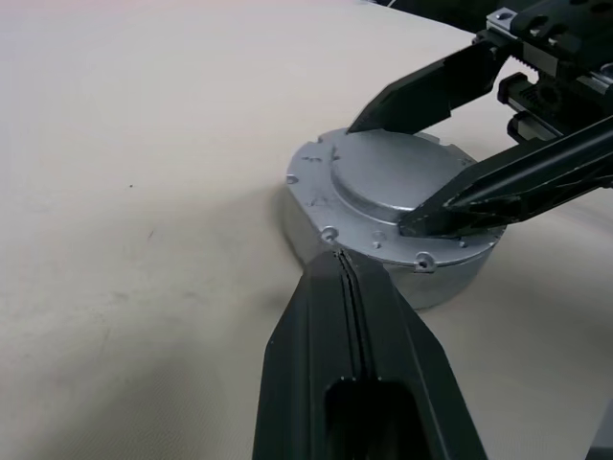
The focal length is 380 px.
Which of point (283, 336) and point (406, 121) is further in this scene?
point (406, 121)

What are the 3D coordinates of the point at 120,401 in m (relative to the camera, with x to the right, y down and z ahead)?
(-0.060, 0.055, 0.119)

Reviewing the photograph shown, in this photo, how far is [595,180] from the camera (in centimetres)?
11.9

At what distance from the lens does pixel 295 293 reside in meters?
0.077

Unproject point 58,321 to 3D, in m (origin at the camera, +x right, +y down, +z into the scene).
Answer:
(-0.091, 0.034, 0.138)

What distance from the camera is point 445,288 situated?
14.2cm

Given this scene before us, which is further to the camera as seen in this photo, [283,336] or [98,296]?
[98,296]

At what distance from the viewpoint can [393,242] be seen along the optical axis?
5.20 inches

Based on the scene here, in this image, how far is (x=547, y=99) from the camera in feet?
0.482

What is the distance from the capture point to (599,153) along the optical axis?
11.4cm

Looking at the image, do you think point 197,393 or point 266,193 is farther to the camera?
point 266,193

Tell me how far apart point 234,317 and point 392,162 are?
8.8 cm

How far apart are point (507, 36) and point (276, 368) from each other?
160 mm

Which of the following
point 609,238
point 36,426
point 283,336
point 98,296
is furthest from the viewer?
point 609,238

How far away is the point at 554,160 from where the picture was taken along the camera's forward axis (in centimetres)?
11.6

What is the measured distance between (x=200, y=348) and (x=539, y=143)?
0.439 ft

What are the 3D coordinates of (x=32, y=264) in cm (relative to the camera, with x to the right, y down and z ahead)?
(-11.3, 1.4, 15.4)

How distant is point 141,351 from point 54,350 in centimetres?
3.0

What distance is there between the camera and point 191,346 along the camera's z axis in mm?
134

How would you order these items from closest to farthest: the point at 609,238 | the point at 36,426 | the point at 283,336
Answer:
1. the point at 283,336
2. the point at 36,426
3. the point at 609,238

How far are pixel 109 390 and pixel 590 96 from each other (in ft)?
0.608

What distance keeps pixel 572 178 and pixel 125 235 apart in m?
0.172

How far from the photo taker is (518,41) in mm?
146
